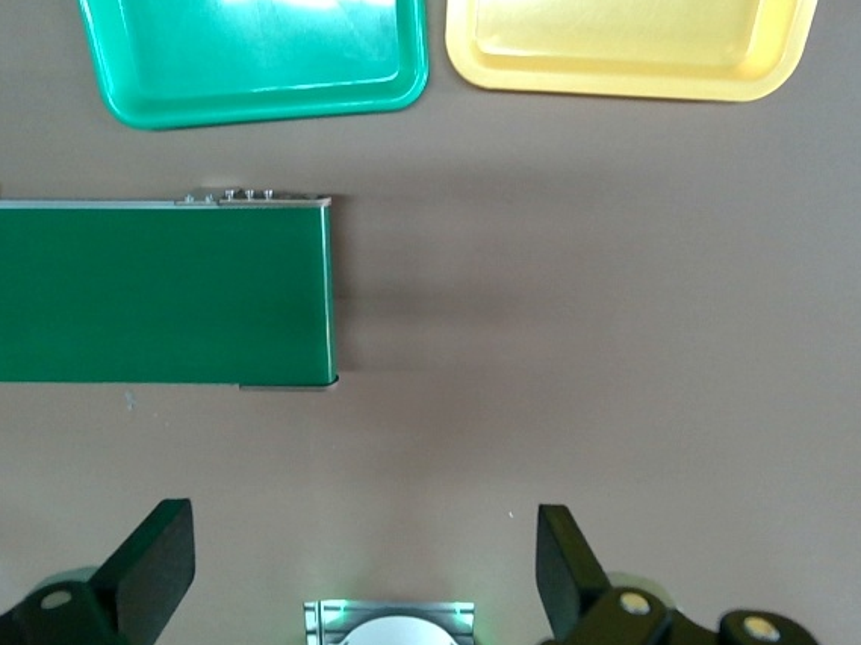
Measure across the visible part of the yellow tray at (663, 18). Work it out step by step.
Physical span ≈ 26.2 cm
Edge pixels: (448, 20), (810, 20)
Apparent span = 810 - 448 = 362 px
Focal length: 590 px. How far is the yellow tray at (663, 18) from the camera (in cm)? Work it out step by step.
Distance = focal length · physical span / apparent span = 590 · 26.2 / 362 = 42.7 cm
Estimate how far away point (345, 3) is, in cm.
44.3
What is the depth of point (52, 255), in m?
0.448
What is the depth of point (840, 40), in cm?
44.8
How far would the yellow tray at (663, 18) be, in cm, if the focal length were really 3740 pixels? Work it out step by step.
Distance = focal length · physical span / apparent span = 3740 · 26.2 / 362 = 270.7 cm
